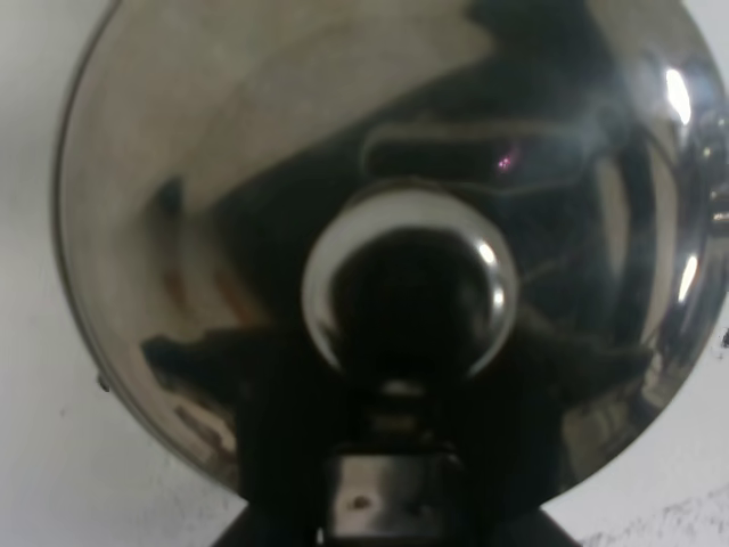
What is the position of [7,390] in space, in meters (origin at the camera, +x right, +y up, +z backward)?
(-0.100, -0.031, -0.193)

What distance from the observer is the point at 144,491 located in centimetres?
19.6

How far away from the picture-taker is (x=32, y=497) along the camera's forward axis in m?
0.195

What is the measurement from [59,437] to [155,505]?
33 millimetres

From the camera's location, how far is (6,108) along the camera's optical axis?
0.187 meters

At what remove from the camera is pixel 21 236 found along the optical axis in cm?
19.0

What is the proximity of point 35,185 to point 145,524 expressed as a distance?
9.9 centimetres

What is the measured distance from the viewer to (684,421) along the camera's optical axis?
199mm

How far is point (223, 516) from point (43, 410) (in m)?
0.058

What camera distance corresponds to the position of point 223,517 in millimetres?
198

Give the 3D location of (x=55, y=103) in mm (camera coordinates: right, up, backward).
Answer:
(-85, 47, -187)

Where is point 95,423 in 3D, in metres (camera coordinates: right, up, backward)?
(-0.077, -0.041, -0.195)

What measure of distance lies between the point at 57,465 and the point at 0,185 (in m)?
0.079

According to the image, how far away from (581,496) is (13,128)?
188 millimetres

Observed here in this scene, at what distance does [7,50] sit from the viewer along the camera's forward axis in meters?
0.186

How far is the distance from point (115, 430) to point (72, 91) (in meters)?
0.093

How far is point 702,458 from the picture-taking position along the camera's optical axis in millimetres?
200

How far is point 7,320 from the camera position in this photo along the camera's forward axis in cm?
19.1
